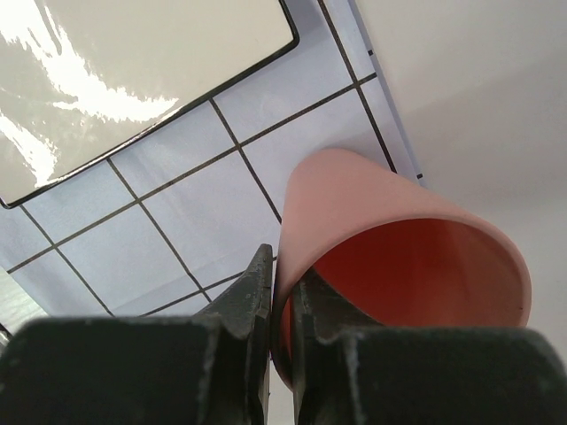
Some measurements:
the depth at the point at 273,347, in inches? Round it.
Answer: approx. 4 in
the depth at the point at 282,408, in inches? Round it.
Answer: approx. 12 in
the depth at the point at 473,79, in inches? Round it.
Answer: approx. 8 in
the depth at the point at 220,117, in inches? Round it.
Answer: approx. 9 in
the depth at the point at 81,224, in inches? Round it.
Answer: approx. 10 in
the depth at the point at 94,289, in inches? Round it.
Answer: approx. 11 in
